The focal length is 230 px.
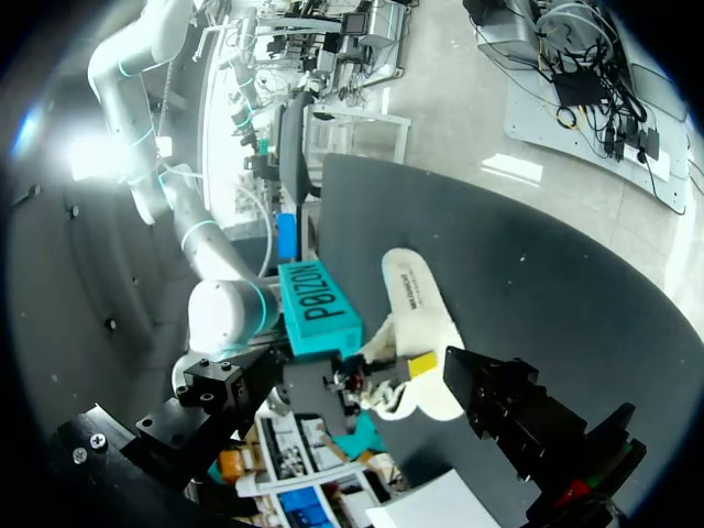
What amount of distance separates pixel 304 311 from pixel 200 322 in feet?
1.184

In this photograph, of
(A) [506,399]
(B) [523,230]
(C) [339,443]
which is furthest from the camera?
(C) [339,443]

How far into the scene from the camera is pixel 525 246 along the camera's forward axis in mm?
174

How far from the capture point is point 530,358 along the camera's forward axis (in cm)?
17.2

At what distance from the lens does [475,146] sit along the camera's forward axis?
90.0cm

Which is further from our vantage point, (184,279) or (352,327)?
(184,279)

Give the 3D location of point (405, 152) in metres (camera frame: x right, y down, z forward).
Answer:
(0.316, -0.801, 1.414)

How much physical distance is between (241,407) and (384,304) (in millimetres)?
391

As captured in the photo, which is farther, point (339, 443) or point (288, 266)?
point (339, 443)

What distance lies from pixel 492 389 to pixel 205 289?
278 millimetres

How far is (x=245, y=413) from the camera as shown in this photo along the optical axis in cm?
6.7

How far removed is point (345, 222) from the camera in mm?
582

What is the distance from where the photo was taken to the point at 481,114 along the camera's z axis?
799mm

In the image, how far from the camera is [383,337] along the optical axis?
0.343 meters

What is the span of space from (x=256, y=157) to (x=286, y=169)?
337.0 centimetres

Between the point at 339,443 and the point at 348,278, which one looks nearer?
the point at 348,278

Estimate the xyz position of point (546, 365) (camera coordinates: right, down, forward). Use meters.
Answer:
(0.178, 0.091, 0.153)

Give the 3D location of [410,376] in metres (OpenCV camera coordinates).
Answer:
(0.057, 0.117, 0.233)

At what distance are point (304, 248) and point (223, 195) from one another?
126.44 inches

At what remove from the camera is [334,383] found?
0.742ft

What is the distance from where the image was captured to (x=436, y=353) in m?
0.251

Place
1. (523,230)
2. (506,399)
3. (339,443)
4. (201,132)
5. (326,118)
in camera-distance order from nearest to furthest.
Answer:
(506,399) < (523,230) < (326,118) < (339,443) < (201,132)

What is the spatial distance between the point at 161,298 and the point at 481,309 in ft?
14.954
